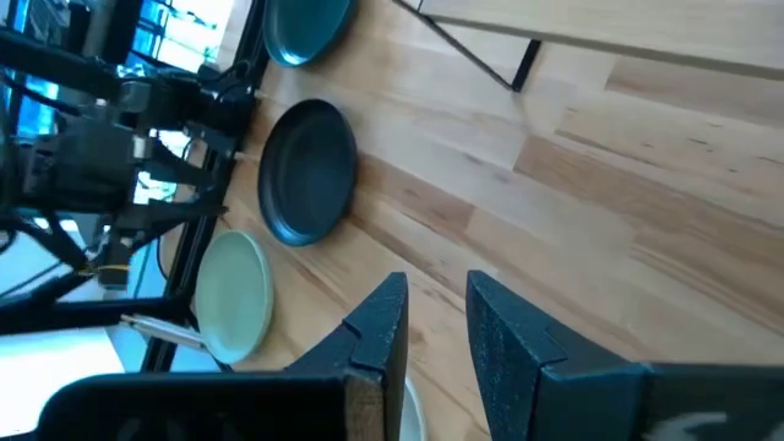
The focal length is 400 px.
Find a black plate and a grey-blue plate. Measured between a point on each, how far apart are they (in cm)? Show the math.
Black plate: pixel (309, 158), depth ≈ 55.3 cm
Grey-blue plate: pixel (306, 23), depth ≈ 57.8 cm
Offset in the image plane ≈ 20.2 cm
Depth offset = 57.8 − 55.3 = 2.5 cm
Distance = √(offset in the image plane² + depth offset²) = √(20.2² + 2.5²) = 20.4 cm
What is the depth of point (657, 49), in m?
0.183
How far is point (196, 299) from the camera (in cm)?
68.1
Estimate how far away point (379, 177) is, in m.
0.479
